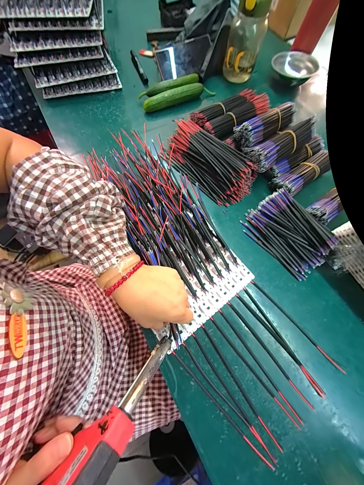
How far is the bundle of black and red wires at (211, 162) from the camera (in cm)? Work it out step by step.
Edges: (172, 134), (249, 193)
Real size ~ 21.3 cm
Apparent size = sqrt((249 - 172)**2 + (193 - 134)**2) = 97 px
Focal length ~ 170 px
Depth = focal length * real size / apparent size = 170 * 21.3 / 97 = 37.3 cm
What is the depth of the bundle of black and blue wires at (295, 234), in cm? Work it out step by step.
Edges: (258, 204), (323, 263)
Real size ~ 17.2 cm
Apparent size = sqrt((323 - 258)**2 + (263 - 204)**2) = 88 px
Depth = focal length * real size / apparent size = 170 * 17.2 / 88 = 33.2 cm
